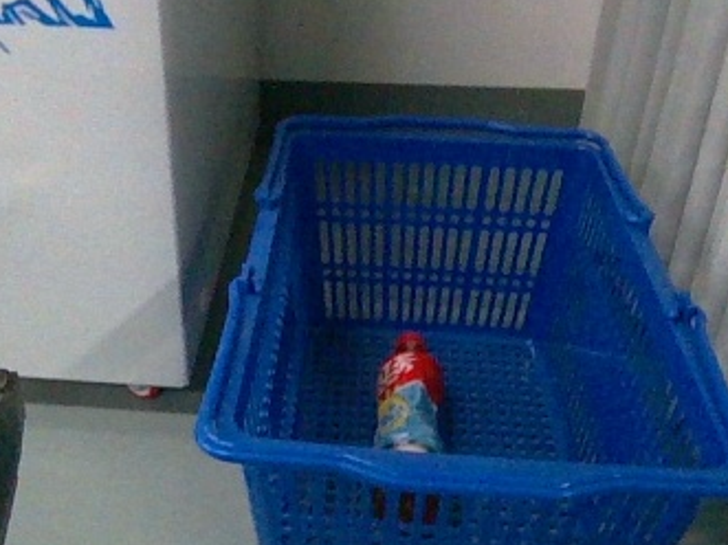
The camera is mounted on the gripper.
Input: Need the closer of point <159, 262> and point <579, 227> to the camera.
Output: Point <159, 262> is closer to the camera.
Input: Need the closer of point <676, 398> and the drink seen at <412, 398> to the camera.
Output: Point <676, 398> is closer to the camera.
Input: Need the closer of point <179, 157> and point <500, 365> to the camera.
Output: Point <179, 157> is closer to the camera.
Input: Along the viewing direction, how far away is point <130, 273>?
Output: About 73.6 cm.
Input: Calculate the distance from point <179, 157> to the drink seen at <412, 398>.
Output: Somewhere around 30.5 cm.
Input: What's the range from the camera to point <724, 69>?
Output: Somewhere near 77.6 cm.
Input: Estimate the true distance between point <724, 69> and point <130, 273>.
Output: About 54.6 cm, straight-line.
